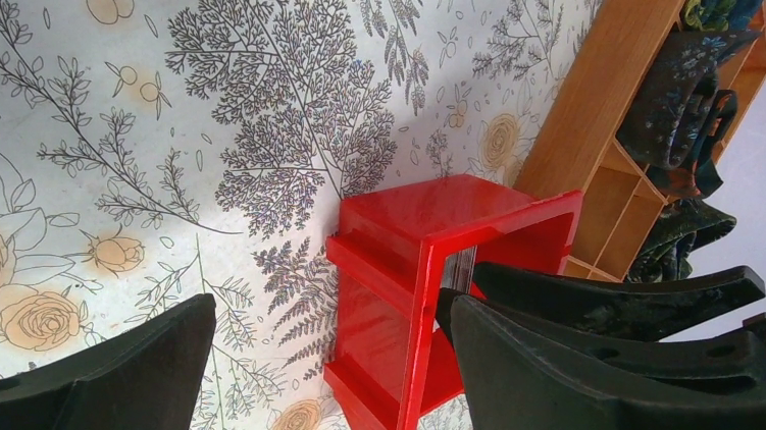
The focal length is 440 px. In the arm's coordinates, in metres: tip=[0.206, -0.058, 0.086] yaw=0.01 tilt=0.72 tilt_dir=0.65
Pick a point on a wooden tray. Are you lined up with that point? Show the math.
Wooden tray: pixel (579, 158)
Where the gripper would land if lowered vertically: (236, 224)
Gap right in the image ≈ 0.236 m
Gap up in the image ≈ 0.004 m
Image right, in the arm's axes = (cos(yaw), sin(yaw)) = (cos(0.01), sin(0.01)) = (1.000, 0.010)
Image up, in the arm's axes = (-sin(yaw), cos(yaw)) = (-0.010, 1.000)
Move = gap right × image right + gap up × image up = 0.236 × (1.000, 0.010) + 0.004 × (-0.010, 1.000) = (0.236, 0.006) m
Goal = tip + move = (0.206, -0.058) + (0.236, 0.006) = (0.442, -0.052) m
Length of the move = √(0.236² + 0.006²) = 0.236 m
Lined up (within 0.02 m)? 0.236 ≥ 0.02, so no
